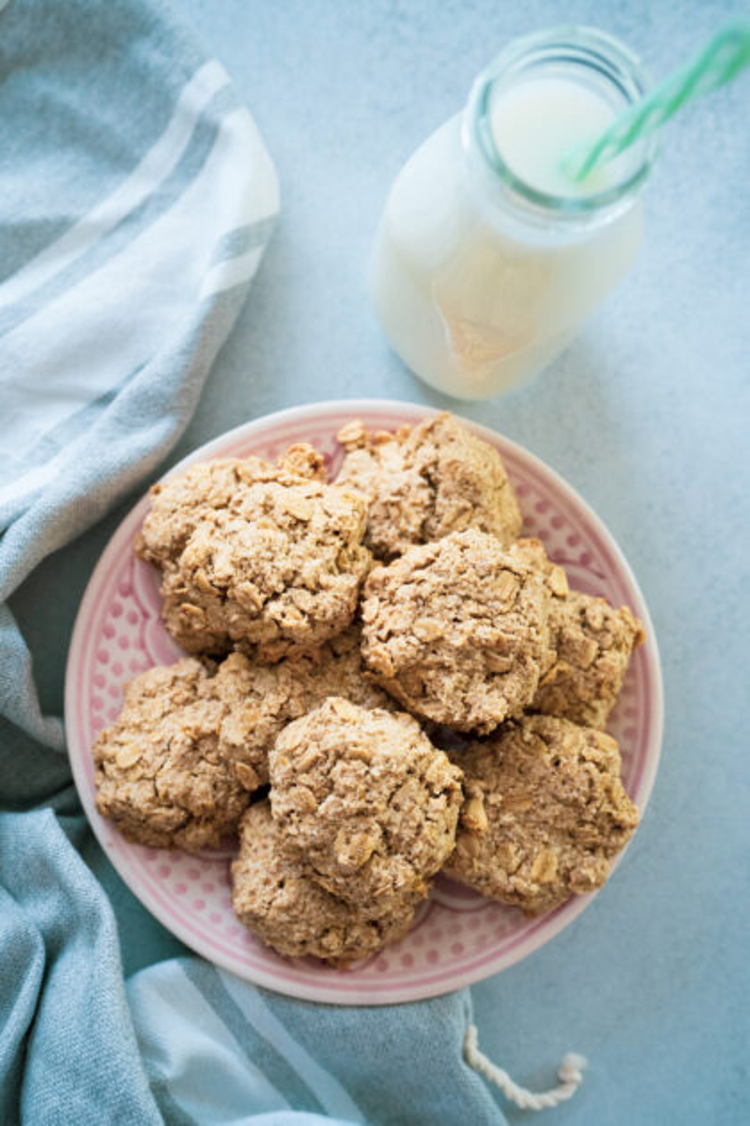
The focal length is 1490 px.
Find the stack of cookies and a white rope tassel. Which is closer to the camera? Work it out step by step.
Stack of cookies: at (372, 694), depth: about 45.4 cm
White rope tassel: at (522, 1092), depth: about 50.8 cm
Comparison: 45.4 < 50.8
Answer: stack of cookies
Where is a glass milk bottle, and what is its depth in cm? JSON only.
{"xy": [511, 218], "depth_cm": 41.2}
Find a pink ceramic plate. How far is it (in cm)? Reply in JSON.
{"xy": [200, 883], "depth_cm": 47.7}
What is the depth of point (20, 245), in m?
0.50
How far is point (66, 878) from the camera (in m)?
0.48
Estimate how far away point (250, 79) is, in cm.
52.7
